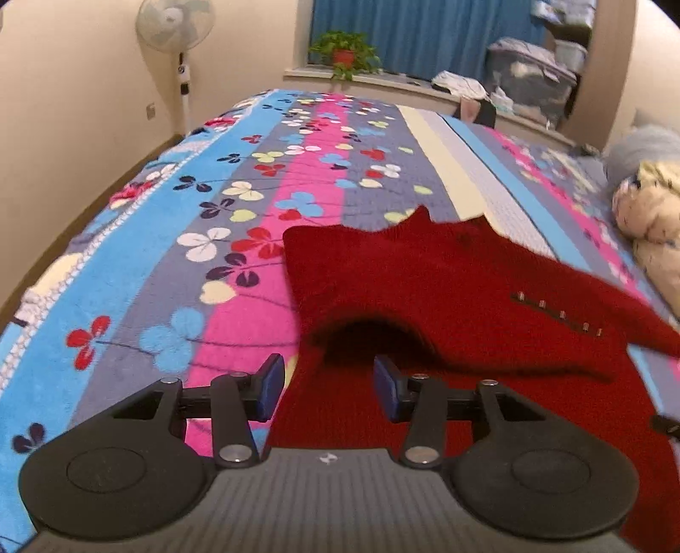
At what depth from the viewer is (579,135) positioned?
1.477m

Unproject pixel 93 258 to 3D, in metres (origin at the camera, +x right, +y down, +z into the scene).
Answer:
(-0.310, -0.034, 0.329)

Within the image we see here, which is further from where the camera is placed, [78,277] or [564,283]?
[564,283]

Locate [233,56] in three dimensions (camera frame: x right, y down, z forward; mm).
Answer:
(-553, -1308, 1407)

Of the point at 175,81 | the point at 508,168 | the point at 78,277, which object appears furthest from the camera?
the point at 175,81

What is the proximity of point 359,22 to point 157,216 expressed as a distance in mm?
2278

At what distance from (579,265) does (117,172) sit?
1.883 m

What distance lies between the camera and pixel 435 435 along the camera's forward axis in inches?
2.60

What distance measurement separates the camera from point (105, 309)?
0.279 m

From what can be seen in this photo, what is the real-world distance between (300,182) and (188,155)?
10.47 inches

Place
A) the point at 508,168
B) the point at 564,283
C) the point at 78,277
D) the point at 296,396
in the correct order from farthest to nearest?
the point at 508,168
the point at 564,283
the point at 78,277
the point at 296,396

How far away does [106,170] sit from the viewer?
1.218 meters

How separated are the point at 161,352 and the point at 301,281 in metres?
0.157

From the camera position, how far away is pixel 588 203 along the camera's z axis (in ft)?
2.592

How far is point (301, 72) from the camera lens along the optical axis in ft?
4.998

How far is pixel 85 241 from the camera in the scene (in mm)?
350

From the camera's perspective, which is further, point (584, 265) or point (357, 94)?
point (357, 94)

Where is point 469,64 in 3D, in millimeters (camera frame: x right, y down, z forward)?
(1053, -1665, 1795)

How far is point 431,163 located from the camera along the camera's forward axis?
70.1 cm

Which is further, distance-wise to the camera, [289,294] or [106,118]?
[106,118]

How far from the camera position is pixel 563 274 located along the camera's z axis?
35.7cm

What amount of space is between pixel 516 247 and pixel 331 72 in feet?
5.431

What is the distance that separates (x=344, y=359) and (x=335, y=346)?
0.013 metres
